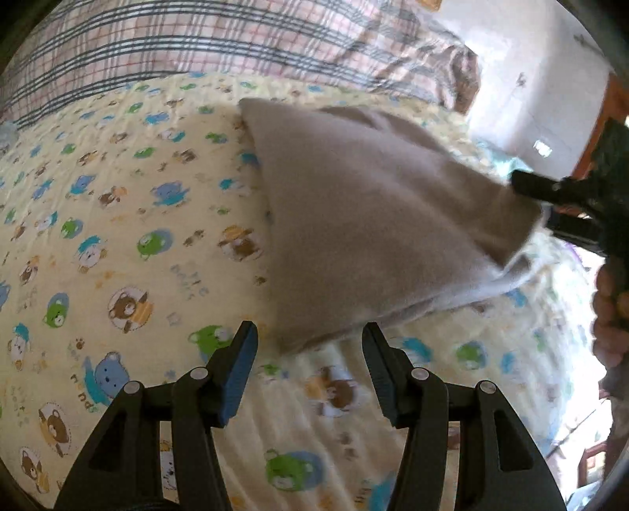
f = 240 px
Give me the depth of the point at <150, 158>. -> 0.204 meters
Give the pixel coordinates of the bear-print yellow bedsheet. It may not be in the frame, in which case answer "skip". -> <117, 235>
How far back from the lens is the point at <261, 247>? -> 0.176 meters
